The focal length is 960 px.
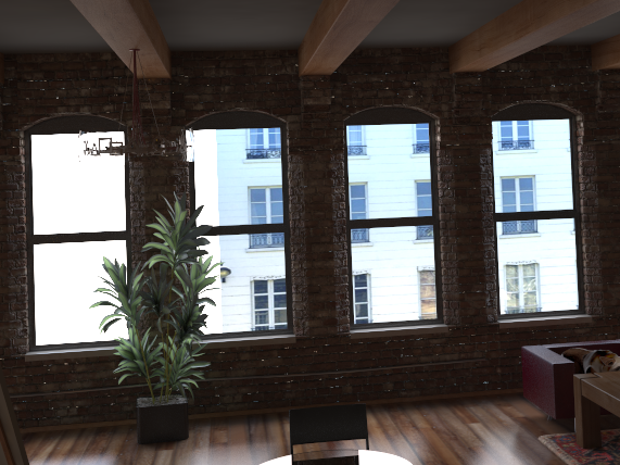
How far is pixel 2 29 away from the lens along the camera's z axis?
24.7 ft

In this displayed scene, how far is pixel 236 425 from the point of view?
8.86m

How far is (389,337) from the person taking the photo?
9314mm

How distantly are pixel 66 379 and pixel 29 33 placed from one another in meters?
3.20

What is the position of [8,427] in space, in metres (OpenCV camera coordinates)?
(-1.30, 0.83, 4.42)

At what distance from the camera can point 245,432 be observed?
8565mm

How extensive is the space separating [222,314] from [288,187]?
1.35 m

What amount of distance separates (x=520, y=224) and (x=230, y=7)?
4.14 meters

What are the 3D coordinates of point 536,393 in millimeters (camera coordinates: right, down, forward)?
(1926, 1366, 8189)

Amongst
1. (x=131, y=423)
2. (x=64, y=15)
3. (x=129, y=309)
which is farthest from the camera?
(x=131, y=423)

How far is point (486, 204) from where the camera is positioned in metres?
9.37

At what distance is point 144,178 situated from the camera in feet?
29.7

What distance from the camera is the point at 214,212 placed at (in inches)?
367

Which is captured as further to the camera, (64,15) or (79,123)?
(79,123)

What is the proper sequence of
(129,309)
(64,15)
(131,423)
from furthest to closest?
(131,423) > (129,309) > (64,15)

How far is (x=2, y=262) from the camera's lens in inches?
354

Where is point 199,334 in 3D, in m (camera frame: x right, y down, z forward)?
(-0.93, 0.85, 8.41)

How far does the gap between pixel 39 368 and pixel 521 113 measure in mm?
5137

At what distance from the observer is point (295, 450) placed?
7.93m

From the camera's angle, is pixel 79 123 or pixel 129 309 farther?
pixel 79 123

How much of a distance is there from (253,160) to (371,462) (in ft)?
17.7

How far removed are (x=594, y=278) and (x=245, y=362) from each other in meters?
3.51
